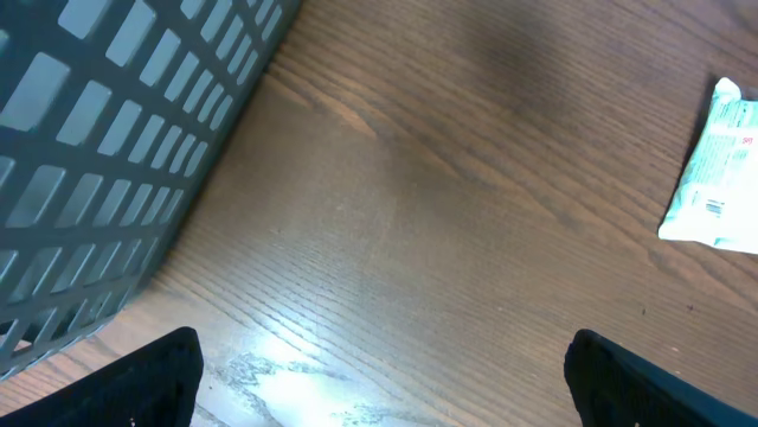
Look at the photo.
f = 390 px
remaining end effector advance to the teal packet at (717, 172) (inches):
8.6
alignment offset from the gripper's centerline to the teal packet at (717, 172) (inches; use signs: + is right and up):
[10.6, -1.3]
